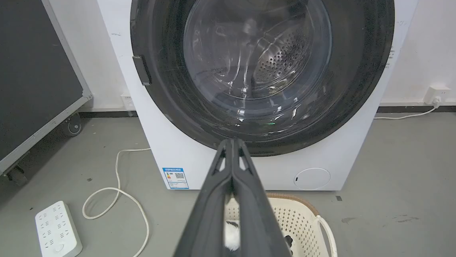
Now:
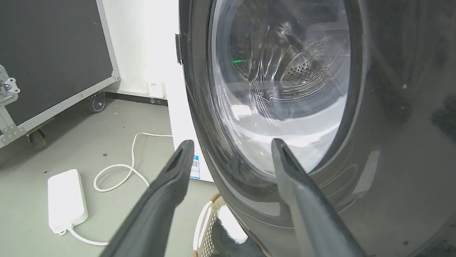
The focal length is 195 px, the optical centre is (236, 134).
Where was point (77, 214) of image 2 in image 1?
[71, 247]
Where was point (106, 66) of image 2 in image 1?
[74, 88]
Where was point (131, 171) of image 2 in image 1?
[119, 192]
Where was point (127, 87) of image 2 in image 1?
[101, 104]
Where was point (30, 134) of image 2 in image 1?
[7, 173]
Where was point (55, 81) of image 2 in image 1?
[23, 114]
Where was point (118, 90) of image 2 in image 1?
[92, 108]
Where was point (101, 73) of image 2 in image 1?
[70, 95]
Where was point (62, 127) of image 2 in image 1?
[40, 158]
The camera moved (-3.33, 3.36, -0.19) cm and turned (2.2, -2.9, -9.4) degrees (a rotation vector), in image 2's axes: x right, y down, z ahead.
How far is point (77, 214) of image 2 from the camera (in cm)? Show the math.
Match in image 1: (71, 247)
Lens distortion: too large to triangulate
Depth ≈ 55.3 cm
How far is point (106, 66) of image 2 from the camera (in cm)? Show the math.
Match in image 1: (74, 88)
Lens distortion: too large to triangulate
Depth ≈ 103.0 cm
